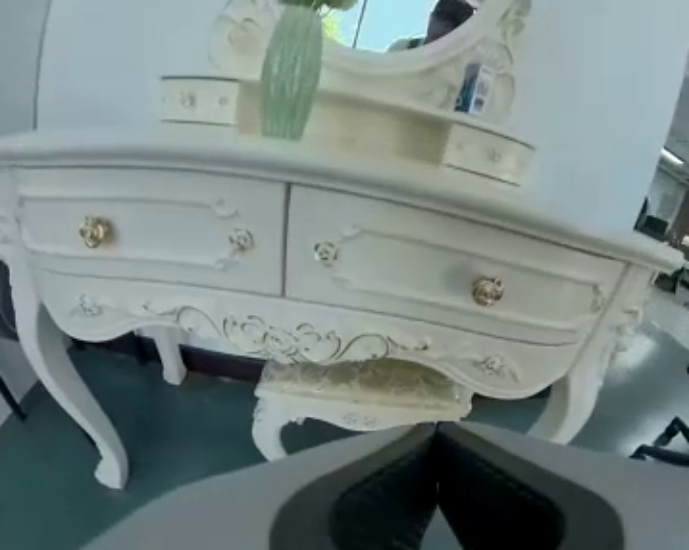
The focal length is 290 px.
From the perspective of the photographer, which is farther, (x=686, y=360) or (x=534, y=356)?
(x=686, y=360)

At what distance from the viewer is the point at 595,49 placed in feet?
1.399

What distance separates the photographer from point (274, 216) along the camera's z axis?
0.923 ft

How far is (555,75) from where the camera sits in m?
0.476

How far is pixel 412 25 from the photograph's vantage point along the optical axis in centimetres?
49.9

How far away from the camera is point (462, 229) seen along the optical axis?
0.248 meters

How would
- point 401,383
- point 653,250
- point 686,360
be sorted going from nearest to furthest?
point 653,250 < point 401,383 < point 686,360

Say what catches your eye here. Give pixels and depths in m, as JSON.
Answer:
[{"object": "stool", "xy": [362, 385], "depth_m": 0.462}]

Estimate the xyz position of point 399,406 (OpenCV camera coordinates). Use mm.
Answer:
(83, 219, 450)

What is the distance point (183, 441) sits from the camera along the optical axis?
2.436 feet

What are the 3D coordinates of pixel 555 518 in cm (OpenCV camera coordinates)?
(3.9, 5.1, 3.8)

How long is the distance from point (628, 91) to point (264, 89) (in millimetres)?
873

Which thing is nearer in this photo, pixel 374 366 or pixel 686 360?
pixel 374 366

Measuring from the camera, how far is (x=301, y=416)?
0.479m

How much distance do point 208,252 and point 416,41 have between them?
0.572m

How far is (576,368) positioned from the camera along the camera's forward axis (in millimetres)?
328

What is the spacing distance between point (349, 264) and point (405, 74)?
0.459 meters

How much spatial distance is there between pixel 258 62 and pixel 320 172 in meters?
0.471
